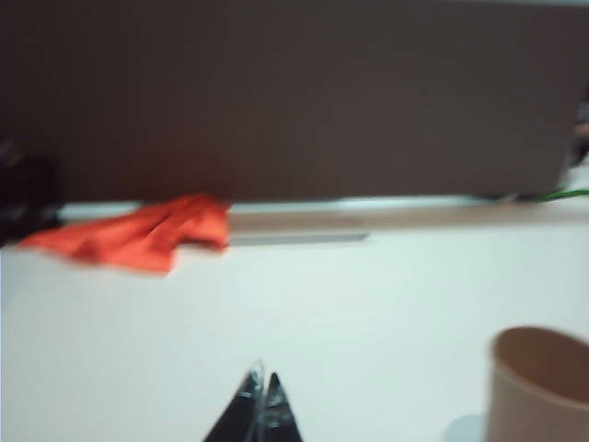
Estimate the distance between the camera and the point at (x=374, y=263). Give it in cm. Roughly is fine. 57
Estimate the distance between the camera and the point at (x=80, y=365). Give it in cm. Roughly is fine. 38
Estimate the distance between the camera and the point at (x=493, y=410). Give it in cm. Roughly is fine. 26
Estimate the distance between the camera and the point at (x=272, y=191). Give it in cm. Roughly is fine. 74
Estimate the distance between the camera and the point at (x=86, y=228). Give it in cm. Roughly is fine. 62
